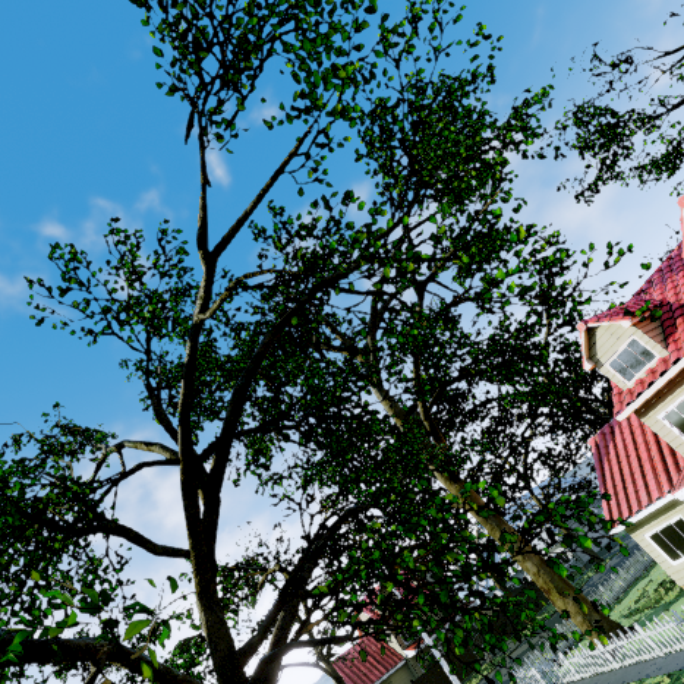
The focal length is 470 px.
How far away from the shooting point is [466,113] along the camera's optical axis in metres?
18.8

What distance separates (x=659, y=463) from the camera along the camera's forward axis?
715 inches

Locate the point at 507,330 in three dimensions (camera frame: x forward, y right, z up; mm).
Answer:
(24991, 8572, 484)

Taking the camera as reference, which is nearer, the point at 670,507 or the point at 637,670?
the point at 637,670

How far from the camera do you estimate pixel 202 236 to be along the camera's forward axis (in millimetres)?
6110

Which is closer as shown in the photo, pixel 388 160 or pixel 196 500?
pixel 196 500

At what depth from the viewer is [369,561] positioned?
502cm

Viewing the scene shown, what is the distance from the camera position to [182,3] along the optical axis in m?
5.12

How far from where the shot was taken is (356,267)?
8952mm

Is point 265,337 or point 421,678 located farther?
point 421,678

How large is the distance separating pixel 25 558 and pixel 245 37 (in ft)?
24.3

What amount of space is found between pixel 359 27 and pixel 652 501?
1971 centimetres

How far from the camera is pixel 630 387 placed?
56.4 ft

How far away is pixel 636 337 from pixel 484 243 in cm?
1000

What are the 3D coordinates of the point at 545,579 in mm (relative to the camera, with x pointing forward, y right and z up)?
(19866, 8766, -10339)

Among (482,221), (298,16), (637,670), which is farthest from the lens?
(637,670)

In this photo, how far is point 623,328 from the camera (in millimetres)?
16935

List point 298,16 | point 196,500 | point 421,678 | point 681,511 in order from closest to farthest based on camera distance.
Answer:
point 298,16 → point 196,500 → point 681,511 → point 421,678

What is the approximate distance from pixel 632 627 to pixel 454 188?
19558 mm

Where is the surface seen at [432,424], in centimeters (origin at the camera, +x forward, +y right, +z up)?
(2375, 455, -427)

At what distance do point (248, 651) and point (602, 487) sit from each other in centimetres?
2008

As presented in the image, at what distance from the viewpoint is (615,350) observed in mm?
17308

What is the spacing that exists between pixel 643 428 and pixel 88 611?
22690 millimetres
